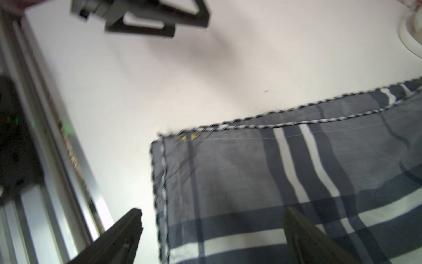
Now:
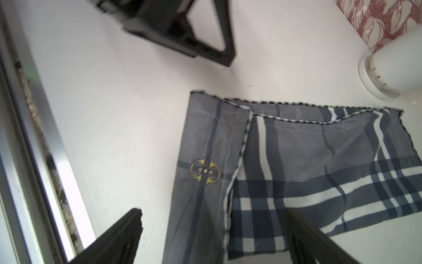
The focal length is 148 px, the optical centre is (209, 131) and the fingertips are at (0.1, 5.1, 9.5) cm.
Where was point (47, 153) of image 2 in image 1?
[89, 198]
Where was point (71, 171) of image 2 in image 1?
[109, 212]
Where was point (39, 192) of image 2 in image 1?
[87, 237]
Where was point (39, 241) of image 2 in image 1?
out of view
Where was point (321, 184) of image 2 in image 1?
[403, 186]
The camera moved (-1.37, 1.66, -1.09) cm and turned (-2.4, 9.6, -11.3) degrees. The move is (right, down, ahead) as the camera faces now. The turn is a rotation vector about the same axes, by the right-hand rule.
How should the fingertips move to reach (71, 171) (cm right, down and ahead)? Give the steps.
Match in image 1: (109, 212)
Lens distortion: small
Without the rotation = (109, 212) rotated by (2.4, -9.6, 11.3) degrees = (54, 189)
Parallax in y = 189 - 171 = 18 px
Pixels from centre = 189 - 131 = 58 px
Depth = (focal length * move down - pixels from centre * move ahead) / parallax = (148 * 1.66 - 58 * (-1.09)) / 18 = (245.68 - (-63.22)) / 18 = 308.9 / 18 = 17.2 cm
Right of the camera: about -16.1 cm
Down from the camera: about 4.4 cm
From the fingertips = (right, down, depth) - fingertips = (-16.1, 4.4, 17.2) - (0.1, 5.1, 9.5) = (-16.2, -0.7, 7.7) cm
Is that point where the fingertips would close? no
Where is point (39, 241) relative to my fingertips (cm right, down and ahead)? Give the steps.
Match in image 1: out of view, so can't triangulate
Depth by eye: about 15.6 cm
Right of the camera: about -18.1 cm
Down from the camera: about 10.8 cm
From the fingertips = (right, down, depth) - fingertips = (-18.1, 10.8, 15.6) - (0.1, 5.1, 9.5) = (-18.2, 5.7, 6.1) cm
Is that point where the fingertips would close? no
